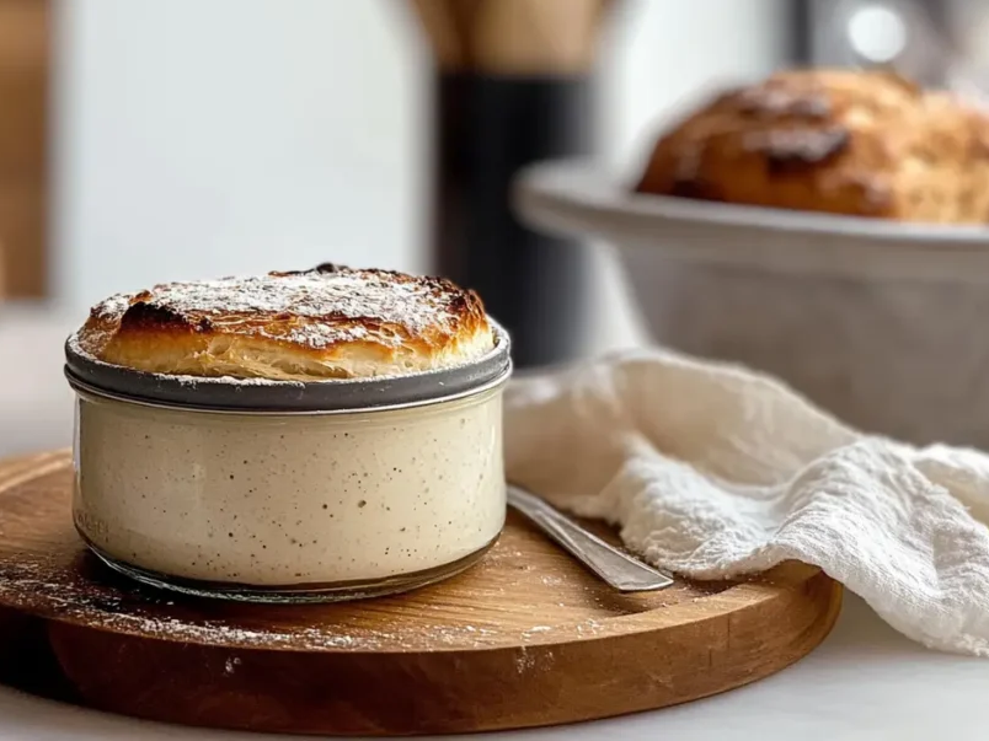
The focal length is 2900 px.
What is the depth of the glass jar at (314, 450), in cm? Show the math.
Edge pixels: (72, 466), (504, 458)
Real span ≈ 10.7 cm
Span in pixels = √((504 - 72)² + (466 - 458)²) = 432 px
Depth = focal length · real span / span in pixels = 2900 · 10.7 / 432 = 71.8 cm
